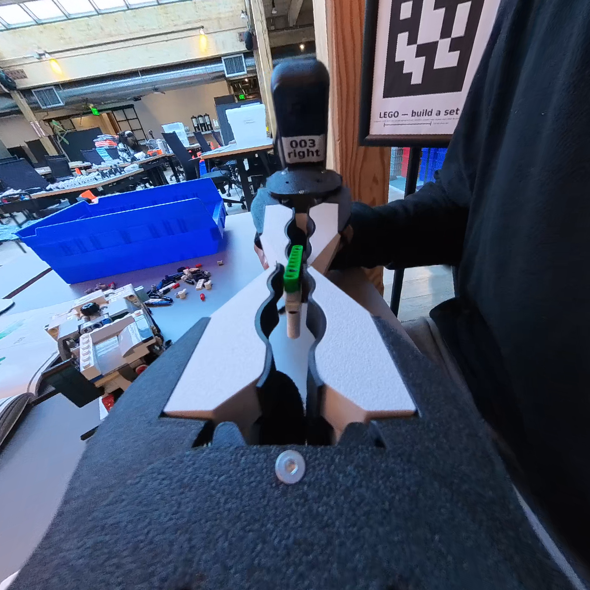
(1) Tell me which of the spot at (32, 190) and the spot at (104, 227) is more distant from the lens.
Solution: The spot at (32, 190), by depth.
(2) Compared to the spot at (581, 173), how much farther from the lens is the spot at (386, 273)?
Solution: About 153.3 cm.
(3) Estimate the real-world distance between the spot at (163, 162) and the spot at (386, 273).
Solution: roughly 443.6 cm
